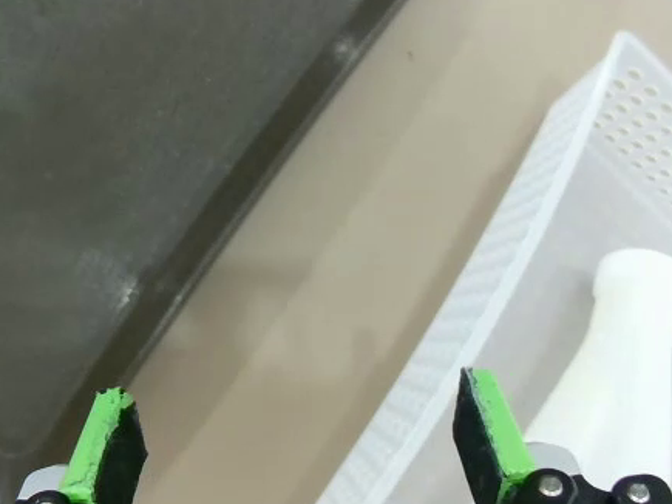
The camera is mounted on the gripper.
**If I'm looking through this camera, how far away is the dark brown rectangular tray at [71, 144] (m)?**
0.234 m

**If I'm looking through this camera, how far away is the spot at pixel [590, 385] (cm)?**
22.4 cm

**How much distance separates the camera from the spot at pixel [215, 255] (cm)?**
24.7 cm

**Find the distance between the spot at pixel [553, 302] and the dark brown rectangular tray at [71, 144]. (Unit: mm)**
253 mm

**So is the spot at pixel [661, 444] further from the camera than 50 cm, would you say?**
no

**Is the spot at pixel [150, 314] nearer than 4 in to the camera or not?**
no

